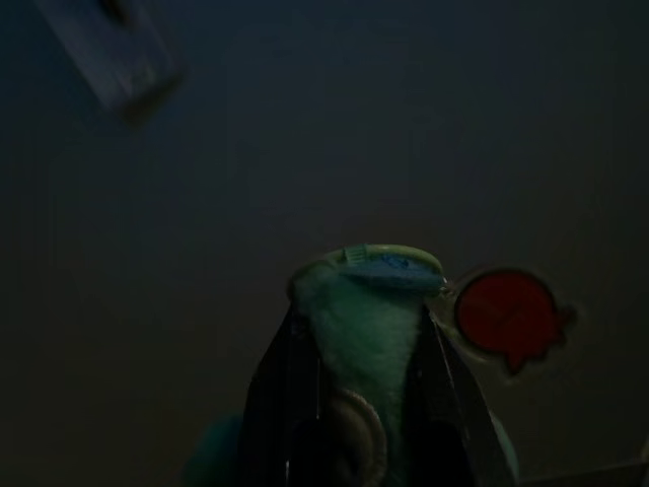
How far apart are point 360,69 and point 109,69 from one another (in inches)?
6.02

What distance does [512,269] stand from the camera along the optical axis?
0.378 meters

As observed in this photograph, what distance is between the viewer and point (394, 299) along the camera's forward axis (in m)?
0.082

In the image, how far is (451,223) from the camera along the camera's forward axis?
341 mm

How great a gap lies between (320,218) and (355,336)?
254 millimetres

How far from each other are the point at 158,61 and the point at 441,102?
0.600ft

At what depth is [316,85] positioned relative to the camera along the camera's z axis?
26.6 cm

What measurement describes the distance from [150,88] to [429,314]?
0.242 metres

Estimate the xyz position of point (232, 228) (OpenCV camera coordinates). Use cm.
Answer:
(-7.5, -1.2, 33.0)

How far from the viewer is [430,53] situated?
25.9cm

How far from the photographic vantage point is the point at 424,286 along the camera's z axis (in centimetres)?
8.3

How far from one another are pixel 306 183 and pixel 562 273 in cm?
26.0

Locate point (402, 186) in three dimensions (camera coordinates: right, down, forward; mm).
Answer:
(58, -44, 316)

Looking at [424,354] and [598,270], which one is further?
[598,270]

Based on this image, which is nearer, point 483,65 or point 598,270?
point 483,65

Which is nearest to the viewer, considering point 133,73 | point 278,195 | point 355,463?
point 355,463

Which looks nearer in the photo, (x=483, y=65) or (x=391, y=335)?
(x=391, y=335)

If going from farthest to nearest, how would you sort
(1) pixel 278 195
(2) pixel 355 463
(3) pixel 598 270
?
(3) pixel 598 270 → (1) pixel 278 195 → (2) pixel 355 463

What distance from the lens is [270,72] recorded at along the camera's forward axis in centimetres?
25.9

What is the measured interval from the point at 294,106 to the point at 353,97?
0.130 feet

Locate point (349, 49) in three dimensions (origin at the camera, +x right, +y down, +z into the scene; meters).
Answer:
(0.014, -0.121, 0.255)

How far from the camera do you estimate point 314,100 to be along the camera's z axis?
0.272m

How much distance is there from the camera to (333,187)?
1.027 feet
